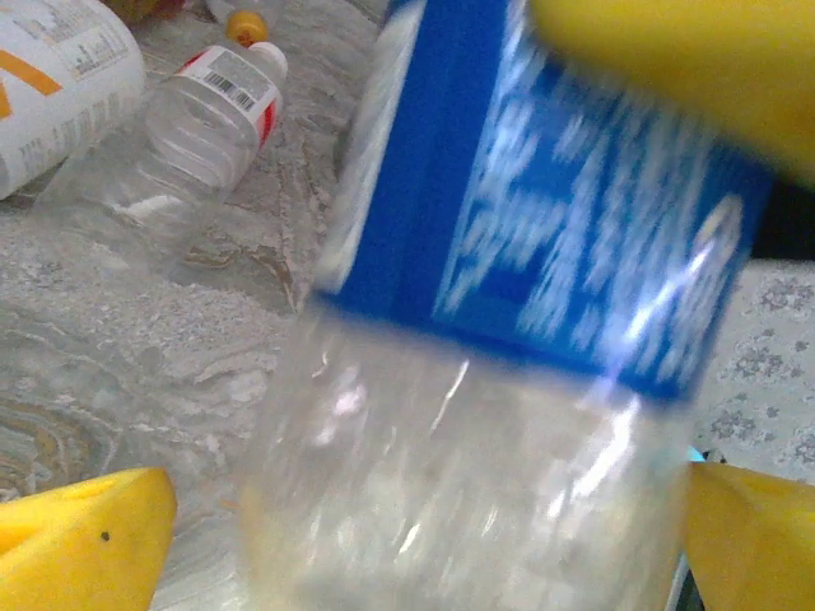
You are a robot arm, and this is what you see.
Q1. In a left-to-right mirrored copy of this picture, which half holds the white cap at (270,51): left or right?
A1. right

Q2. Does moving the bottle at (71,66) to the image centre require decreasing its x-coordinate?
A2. no

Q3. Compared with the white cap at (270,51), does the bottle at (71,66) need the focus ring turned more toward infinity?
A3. no

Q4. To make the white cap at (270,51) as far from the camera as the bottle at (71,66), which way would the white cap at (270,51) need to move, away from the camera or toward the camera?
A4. toward the camera

